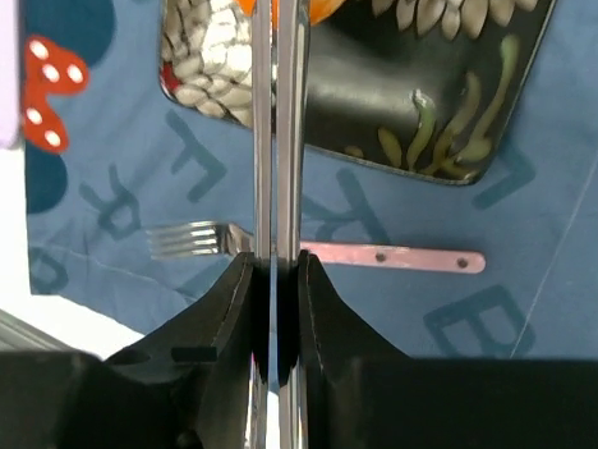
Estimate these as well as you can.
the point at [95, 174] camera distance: 361 mm
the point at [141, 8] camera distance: 301 mm
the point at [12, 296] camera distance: 459 mm
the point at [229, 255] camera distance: 337 mm
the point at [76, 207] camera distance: 380 mm
